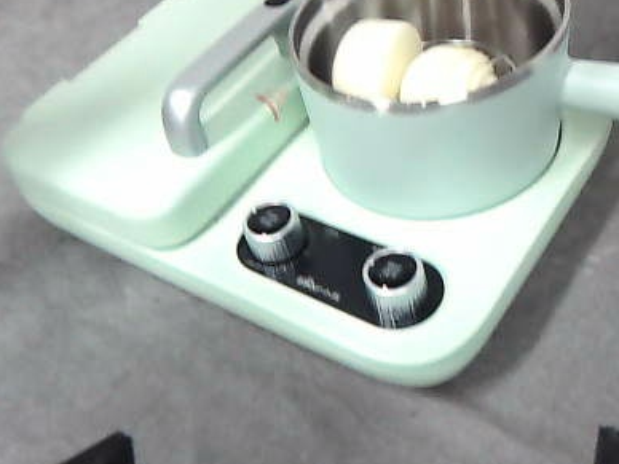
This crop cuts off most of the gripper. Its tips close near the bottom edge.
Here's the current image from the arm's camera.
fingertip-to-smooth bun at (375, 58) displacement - right 7 mm; up 42 mm; forward 333 mm
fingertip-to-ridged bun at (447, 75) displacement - right 46 mm; up 34 mm; forward 312 mm
